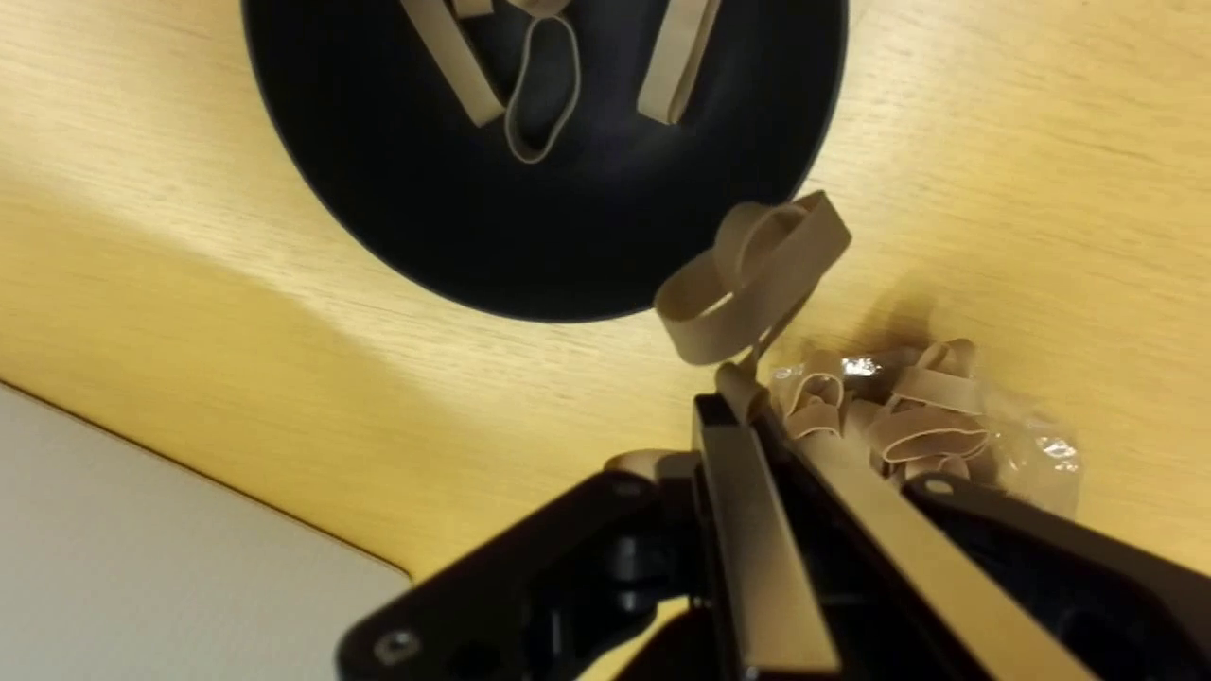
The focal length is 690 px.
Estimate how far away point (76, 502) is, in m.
0.35
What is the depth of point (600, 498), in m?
0.12
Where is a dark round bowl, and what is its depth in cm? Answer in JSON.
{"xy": [549, 242], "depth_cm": 26.7}
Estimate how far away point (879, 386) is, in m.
0.32
